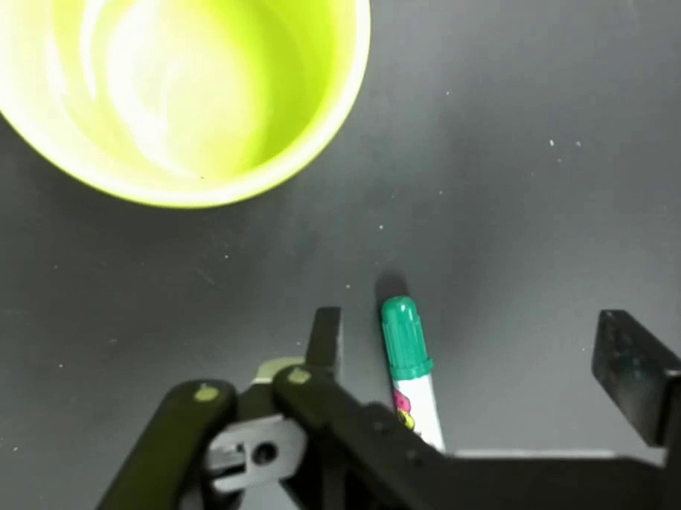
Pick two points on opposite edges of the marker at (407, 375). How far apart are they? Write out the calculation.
Physical span ≈ 1.7 cm
Opposite edges: (391, 378), (430, 372)
Span in the image = √((430 − 391)² + (378 − 372)²) = 39 px
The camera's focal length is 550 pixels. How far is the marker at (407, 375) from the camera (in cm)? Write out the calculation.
Distance from the camera = focal length × physical span / span in the image = 550 × 1.7 / 39 = 24.0 cm
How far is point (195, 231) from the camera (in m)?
0.220
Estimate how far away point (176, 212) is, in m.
0.217
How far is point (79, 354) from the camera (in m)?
0.219
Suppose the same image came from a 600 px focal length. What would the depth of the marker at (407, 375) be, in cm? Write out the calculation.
Distance from the camera = focal length × physical span / span in the image = 600 × 1.7 / 39 = 26.2 cm
